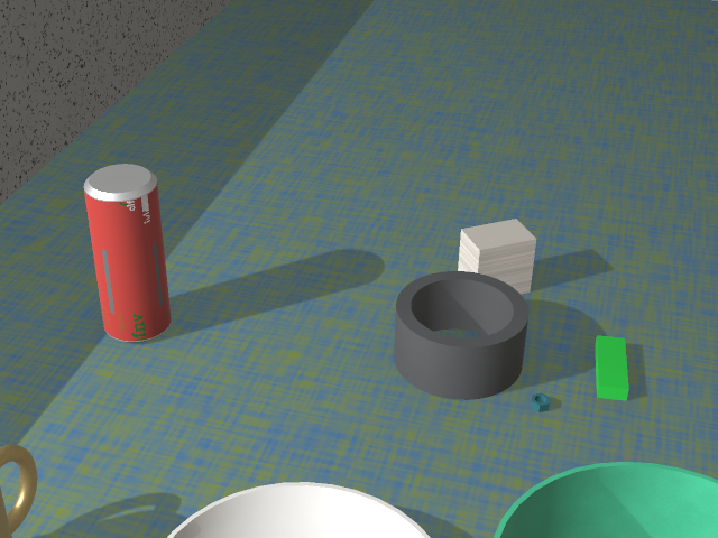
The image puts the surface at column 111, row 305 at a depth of 80.8 centimeters.
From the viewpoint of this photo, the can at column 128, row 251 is 77.8 centimeters away.
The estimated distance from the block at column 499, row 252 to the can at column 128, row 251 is 29.4 centimeters.
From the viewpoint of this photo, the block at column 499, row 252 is 86.1 centimeters away.
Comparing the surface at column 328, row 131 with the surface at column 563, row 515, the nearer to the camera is the surface at column 563, row 515.
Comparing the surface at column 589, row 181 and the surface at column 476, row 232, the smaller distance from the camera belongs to the surface at column 476, row 232.
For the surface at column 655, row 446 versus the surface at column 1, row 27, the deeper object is the surface at column 1, row 27.
